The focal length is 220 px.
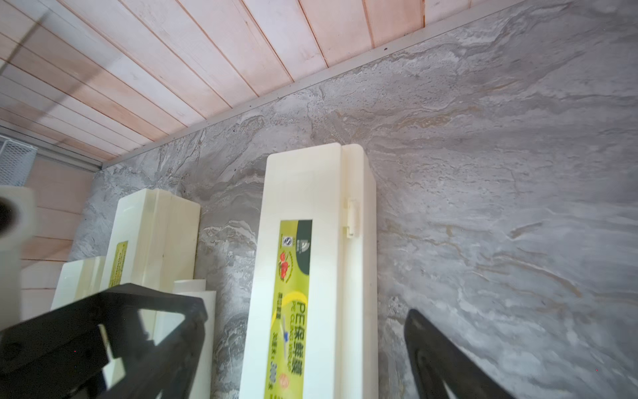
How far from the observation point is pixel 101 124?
1.707 feet

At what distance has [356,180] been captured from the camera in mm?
178

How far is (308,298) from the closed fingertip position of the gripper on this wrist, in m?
0.07

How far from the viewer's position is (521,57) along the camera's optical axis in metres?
0.22

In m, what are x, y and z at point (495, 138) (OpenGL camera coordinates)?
(0.181, 0.052, -0.212)

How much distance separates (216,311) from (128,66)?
0.41 meters

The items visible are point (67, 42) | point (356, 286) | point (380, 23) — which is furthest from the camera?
point (67, 42)

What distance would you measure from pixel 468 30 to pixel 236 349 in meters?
0.45

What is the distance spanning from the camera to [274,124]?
0.36 metres

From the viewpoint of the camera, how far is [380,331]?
0.704 ft

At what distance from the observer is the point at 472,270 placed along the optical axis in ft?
0.63

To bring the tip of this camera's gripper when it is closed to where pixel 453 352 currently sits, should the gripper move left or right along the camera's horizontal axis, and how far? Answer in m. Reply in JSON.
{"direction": "right", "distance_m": 0.045}

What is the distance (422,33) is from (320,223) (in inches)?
11.23

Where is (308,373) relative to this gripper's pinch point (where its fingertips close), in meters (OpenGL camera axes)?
(0.001, -0.058, -0.051)

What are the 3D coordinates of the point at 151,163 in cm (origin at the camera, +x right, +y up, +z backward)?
(-36.1, 7.3, -52.2)

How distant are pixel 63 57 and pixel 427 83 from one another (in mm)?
567

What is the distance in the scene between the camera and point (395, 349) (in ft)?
0.67

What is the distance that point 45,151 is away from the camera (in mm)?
584

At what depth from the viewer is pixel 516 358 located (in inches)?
6.60

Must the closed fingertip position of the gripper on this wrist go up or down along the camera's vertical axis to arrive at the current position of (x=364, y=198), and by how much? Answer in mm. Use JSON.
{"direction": "up", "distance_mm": 50}

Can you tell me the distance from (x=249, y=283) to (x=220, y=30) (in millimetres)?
336

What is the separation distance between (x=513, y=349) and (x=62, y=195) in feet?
3.10

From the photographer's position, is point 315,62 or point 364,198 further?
point 315,62

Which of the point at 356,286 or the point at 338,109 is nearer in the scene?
the point at 356,286

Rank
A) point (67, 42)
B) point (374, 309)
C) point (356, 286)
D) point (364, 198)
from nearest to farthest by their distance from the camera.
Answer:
point (356, 286), point (364, 198), point (374, 309), point (67, 42)

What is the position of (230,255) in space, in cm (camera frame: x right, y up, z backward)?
(-11.2, -8.1, -33.0)
